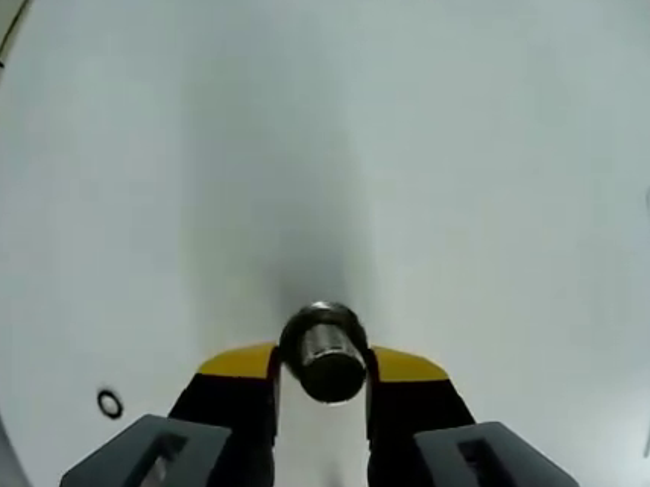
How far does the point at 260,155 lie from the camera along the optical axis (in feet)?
0.515

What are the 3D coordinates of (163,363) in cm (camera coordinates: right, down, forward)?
(-8.1, 6.3, 14.2)

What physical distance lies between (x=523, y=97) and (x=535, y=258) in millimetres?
108

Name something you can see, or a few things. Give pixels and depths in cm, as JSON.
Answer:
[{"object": "large bolt", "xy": [325, 354], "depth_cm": 8.6}]

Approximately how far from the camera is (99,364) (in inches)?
5.44

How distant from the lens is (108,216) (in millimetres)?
148

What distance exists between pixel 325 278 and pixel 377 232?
0.033m

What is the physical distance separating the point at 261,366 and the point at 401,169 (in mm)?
119

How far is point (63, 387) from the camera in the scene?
134mm

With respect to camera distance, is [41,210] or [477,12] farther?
[477,12]

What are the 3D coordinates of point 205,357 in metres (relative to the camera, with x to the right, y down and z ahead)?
(-0.057, 0.057, 0.144)

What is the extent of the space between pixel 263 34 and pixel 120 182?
12.4 cm

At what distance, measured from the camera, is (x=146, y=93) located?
15.8 centimetres

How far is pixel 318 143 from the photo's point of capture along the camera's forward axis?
159mm

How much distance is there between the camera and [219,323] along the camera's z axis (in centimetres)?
14.6

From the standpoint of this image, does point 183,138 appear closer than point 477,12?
Yes

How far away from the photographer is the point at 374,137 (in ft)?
0.530
